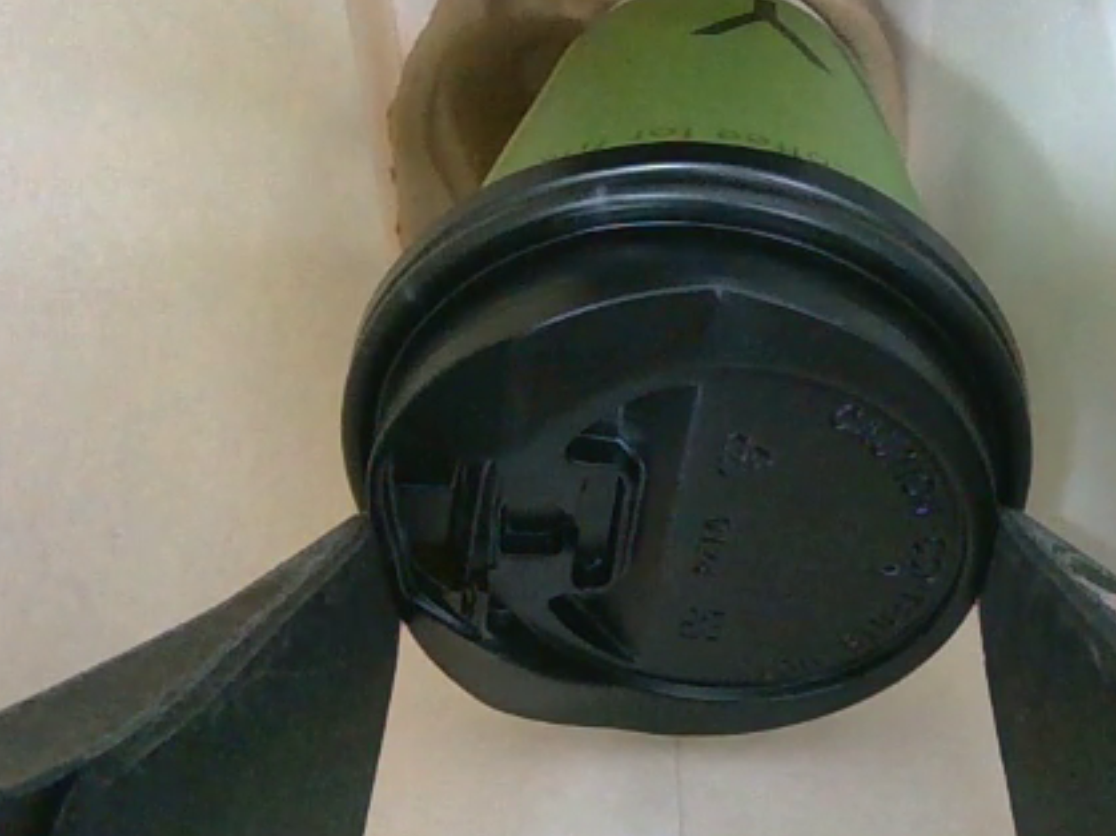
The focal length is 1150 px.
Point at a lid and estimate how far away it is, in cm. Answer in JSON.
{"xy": [683, 406], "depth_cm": 12.6}
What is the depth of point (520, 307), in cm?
12.4
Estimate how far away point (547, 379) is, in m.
0.125
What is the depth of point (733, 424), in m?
0.128
